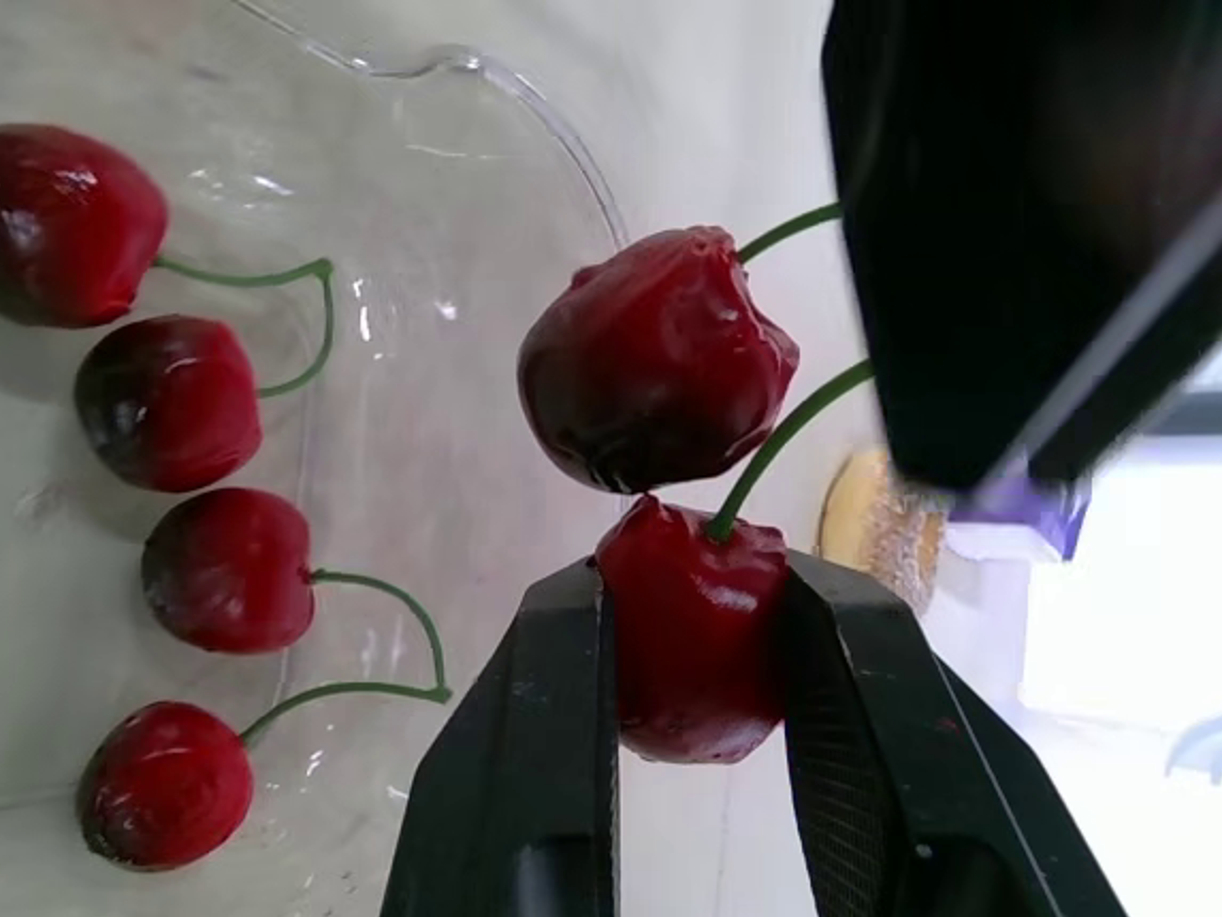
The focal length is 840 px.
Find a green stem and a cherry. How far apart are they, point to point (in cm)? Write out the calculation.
Green stem: pixel (261, 724), depth ≈ 16.9 cm
Cherry: pixel (52, 222), depth ≈ 12.7 cm
Difference in the image plane ≈ 8.8 cm
Depth difference = 16.9 - 12.7 = 4.2 cm
Total distance = sqrt(difference in the image plane^2 + depth difference^2) = sqrt(8.8^2 + 4.2^2) = 9.8 cm
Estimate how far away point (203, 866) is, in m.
0.167
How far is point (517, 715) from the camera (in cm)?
6.6
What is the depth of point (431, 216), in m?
0.205
